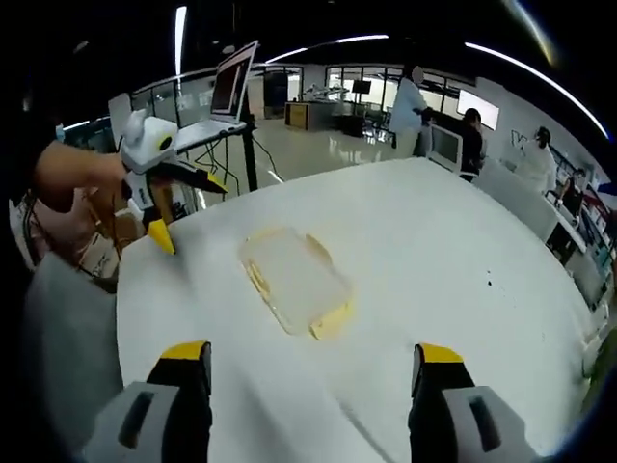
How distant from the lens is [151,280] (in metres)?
0.258

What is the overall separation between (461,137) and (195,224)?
178.3 centimetres

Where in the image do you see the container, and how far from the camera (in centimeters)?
(295, 281), 27.7 centimeters

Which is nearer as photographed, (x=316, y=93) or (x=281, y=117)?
(x=316, y=93)

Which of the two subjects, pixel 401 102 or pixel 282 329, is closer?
pixel 282 329

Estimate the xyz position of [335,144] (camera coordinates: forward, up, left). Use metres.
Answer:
(3.147, 1.750, -0.436)

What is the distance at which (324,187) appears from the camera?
0.485 m

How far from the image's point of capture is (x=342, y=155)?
8.828 ft

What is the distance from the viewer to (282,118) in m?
4.457

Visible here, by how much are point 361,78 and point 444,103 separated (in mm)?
1970

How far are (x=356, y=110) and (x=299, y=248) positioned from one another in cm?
448.7

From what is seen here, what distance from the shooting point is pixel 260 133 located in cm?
365.0

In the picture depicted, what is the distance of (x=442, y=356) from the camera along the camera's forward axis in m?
0.072

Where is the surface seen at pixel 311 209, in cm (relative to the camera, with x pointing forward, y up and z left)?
(40.8, 7.4, -0.3)

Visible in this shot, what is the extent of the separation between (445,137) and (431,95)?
8.708 feet

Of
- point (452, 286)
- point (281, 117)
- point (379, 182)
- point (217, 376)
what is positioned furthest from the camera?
point (281, 117)

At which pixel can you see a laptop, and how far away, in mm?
[227,87], 425 mm

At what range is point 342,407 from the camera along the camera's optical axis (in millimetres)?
159

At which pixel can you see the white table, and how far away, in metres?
[435,241], 0.352 metres

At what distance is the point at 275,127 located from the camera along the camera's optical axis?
4.055m
